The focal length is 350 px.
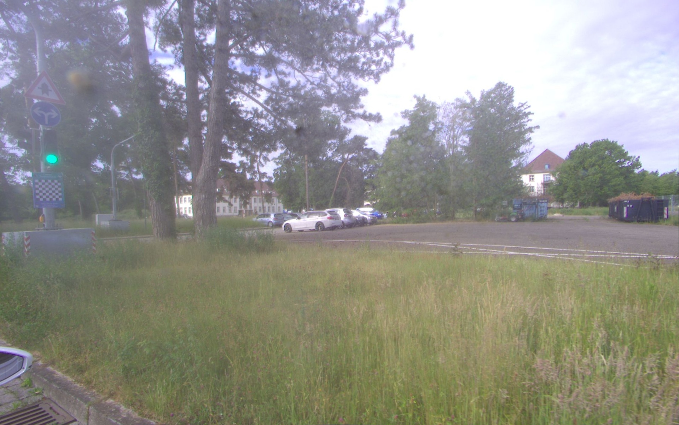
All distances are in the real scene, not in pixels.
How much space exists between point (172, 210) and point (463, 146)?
23.6 meters

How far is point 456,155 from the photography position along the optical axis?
27.9 meters

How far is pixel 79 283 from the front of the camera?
5651 millimetres

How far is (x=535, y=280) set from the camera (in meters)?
4.60

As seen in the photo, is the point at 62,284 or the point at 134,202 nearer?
the point at 62,284

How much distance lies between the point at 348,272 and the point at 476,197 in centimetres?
2449

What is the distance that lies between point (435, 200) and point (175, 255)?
25001mm

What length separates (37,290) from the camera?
514 cm

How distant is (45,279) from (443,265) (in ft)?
21.1

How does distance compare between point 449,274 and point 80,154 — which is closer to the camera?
point 449,274

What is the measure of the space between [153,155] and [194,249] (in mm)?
4134

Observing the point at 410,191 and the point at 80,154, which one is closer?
the point at 410,191

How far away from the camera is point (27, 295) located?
5221 millimetres

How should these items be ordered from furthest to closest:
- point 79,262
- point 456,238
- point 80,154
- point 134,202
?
point 134,202 → point 80,154 → point 456,238 → point 79,262

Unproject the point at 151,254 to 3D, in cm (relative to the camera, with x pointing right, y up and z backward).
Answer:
(-498, -89, -916)

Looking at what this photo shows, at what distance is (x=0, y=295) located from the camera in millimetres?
5187

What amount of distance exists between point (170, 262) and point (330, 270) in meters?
4.04

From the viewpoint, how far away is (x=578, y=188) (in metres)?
68.9

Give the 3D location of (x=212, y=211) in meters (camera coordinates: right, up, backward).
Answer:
(-4.35, 0.24, -11.79)

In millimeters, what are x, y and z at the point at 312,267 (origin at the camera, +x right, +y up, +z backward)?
(-522, -897, -6664)

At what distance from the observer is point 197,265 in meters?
7.68

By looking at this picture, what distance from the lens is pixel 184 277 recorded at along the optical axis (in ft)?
19.5

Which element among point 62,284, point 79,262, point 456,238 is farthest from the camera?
point 456,238
